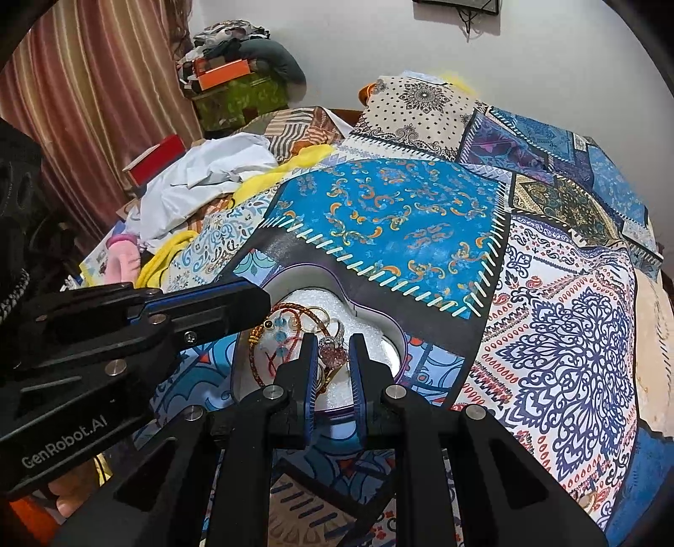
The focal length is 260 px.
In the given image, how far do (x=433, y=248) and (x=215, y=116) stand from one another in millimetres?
1595

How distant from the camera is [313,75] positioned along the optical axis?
48.20 inches

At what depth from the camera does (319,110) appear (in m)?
0.816

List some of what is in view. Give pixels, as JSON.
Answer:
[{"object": "gold bracelet", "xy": [257, 335]}, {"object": "pink stone ring", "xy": [333, 354]}]

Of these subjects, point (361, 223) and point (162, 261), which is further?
point (162, 261)

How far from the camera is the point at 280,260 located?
211mm

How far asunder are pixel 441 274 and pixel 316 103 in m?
1.649

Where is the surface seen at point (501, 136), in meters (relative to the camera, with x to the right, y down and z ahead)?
(0.364, -0.300, 0.397)

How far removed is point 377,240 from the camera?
0.224 meters

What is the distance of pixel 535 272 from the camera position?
6.85 inches

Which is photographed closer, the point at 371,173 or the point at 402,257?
the point at 402,257

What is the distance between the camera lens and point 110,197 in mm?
1082

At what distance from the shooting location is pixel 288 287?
0.574ft

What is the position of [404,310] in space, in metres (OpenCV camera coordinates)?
(0.055, 0.023, 0.183)

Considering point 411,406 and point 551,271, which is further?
point 551,271

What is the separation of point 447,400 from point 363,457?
0.186ft

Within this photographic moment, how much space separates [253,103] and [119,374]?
5.176 feet

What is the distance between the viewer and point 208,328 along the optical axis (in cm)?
8.3
